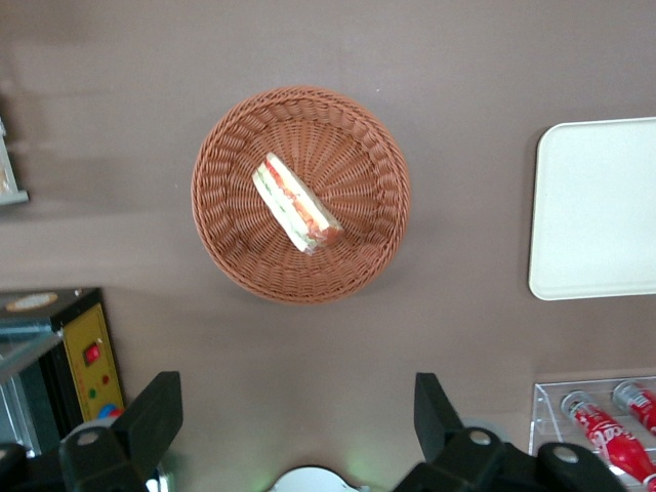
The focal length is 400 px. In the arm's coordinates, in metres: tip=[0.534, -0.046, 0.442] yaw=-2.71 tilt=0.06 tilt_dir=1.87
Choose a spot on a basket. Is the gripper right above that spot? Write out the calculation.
Basket: at (227, 220)
Where the gripper would land: (321, 234)
Error right in the picture ≈ -0.139 m
Error up in the picture ≈ 0.002 m
Picture right, in the arm's axes = (cos(yaw), sin(yaw)) = (cos(-2.71), sin(-2.71)) = (-0.908, -0.418)
Picture up, in the arm's axes = (-sin(yaw), cos(yaw)) = (0.418, -0.908)
Move = error right · picture right + error up · picture up = -0.139 · (-0.908, -0.418) + 0.002 · (0.418, -0.908) = (0.127, 0.056) m
Target = tip + move = (0.534, -0.046) + (0.127, 0.056) = (0.661, 0.010) m
Distance to move = √(0.127² + 0.056²) = 0.139 m
Lined up (within 0.02 m)? 0.139 ≥ 0.02, so no
